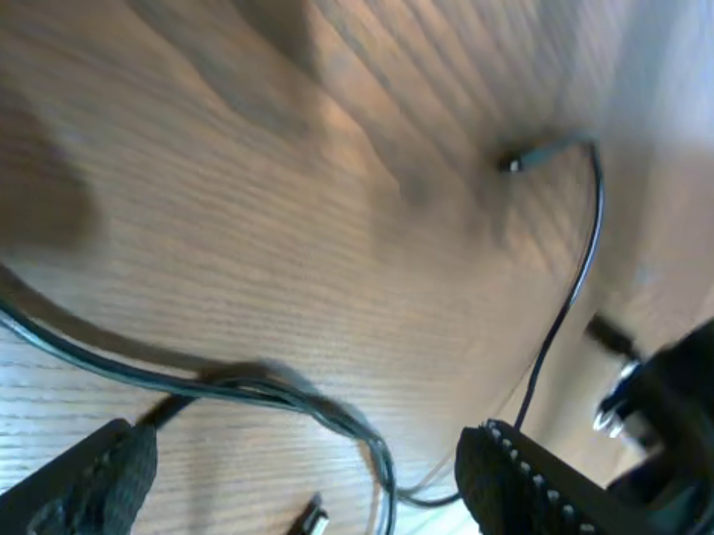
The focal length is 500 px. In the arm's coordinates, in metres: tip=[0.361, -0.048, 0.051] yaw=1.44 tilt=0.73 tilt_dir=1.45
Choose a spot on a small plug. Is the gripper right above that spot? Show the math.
Small plug: pixel (511, 160)
Going straight down, the gripper lands at: (155, 320)
Error right in the picture ≈ 0.180 m
Error up in the picture ≈ 0.020 m
Picture right, in the arm's axes = (cos(yaw), sin(yaw)) = (cos(1.44), sin(1.44)) = (0.130, 0.991)
Picture up, in the arm's axes = (-sin(yaw), cos(yaw)) = (-0.991, 0.130)
Move = error right × picture right + error up × picture up = 0.180 × (0.130, 0.991) + 0.020 × (-0.991, 0.130) = (0.004, 0.181) m
Target = tip + move = (0.361, -0.048) + (0.004, 0.181) = (0.365, 0.133) m
Distance to move = √(0.004² + 0.181²) = 0.181 m
Lined up (within 0.02 m)? 0.181 ≥ 0.02, so no
